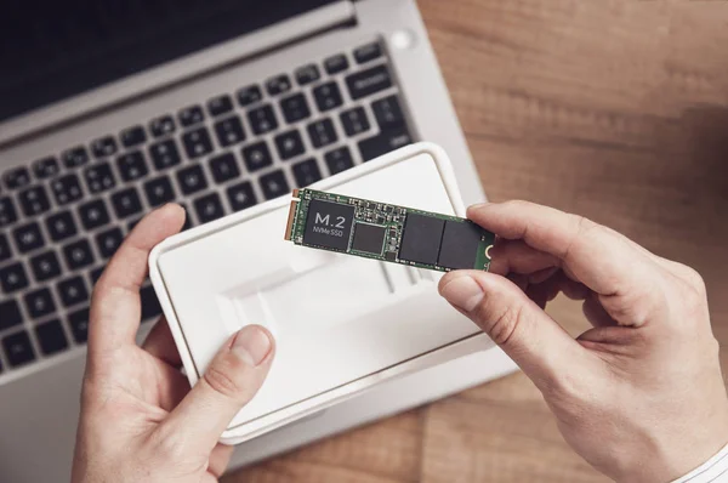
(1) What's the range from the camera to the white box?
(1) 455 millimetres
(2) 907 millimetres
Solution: 1
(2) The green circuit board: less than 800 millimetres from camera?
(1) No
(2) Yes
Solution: 2
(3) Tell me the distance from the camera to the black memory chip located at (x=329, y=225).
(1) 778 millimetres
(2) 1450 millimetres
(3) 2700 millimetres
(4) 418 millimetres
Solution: 4
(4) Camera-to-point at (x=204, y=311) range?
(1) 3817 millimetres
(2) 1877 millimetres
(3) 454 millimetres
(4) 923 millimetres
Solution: 3
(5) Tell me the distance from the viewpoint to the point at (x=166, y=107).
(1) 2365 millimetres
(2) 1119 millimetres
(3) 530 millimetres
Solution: 3
